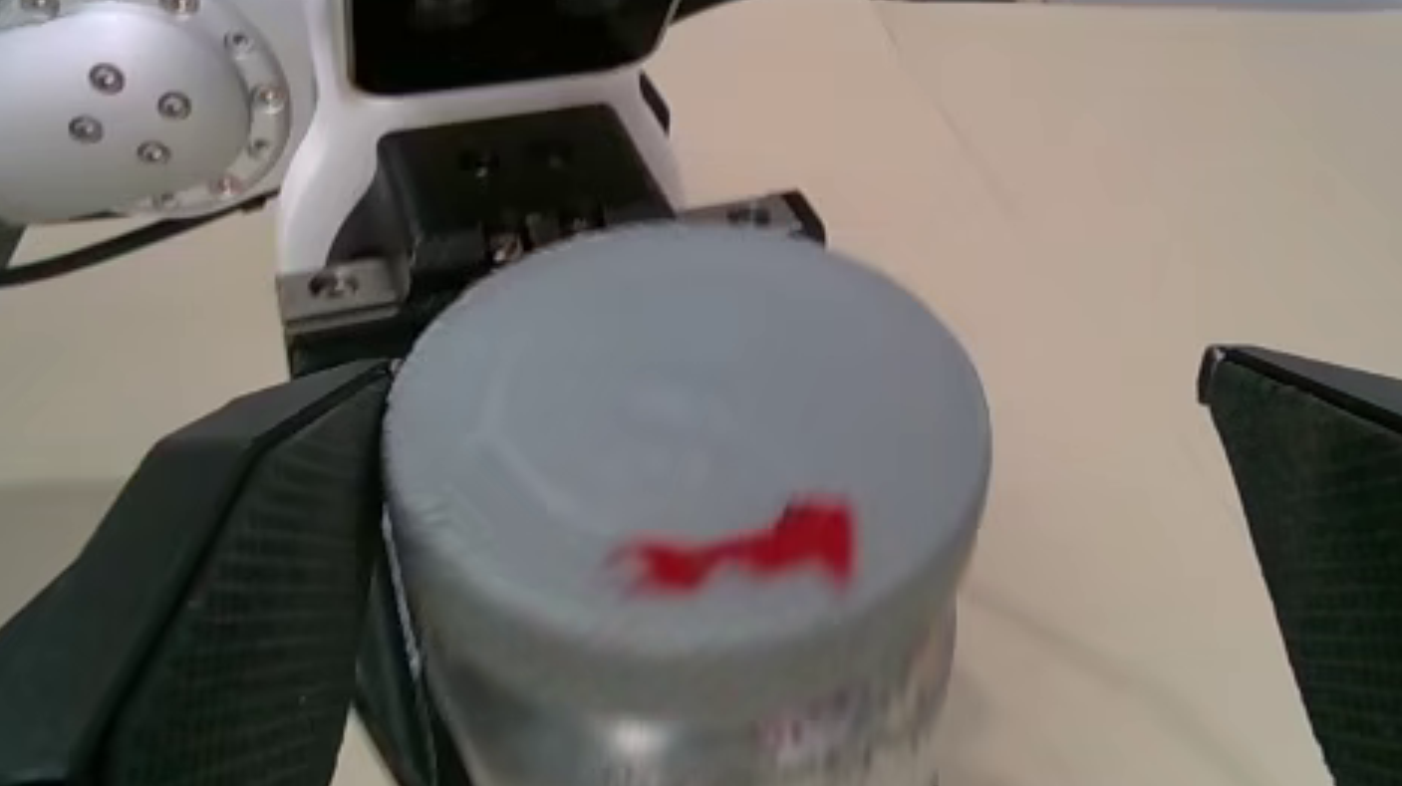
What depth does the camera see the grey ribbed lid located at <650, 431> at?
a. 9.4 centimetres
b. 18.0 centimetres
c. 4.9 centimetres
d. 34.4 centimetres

a

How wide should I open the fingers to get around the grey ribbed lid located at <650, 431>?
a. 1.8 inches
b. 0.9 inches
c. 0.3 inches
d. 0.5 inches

a

